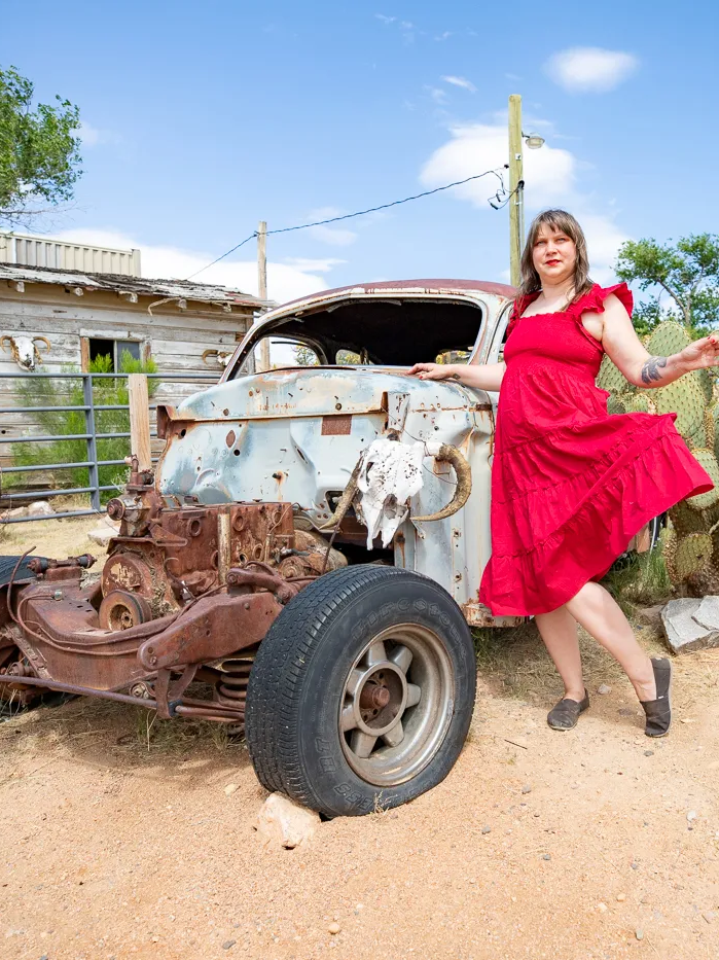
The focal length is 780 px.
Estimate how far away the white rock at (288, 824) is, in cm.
225.0
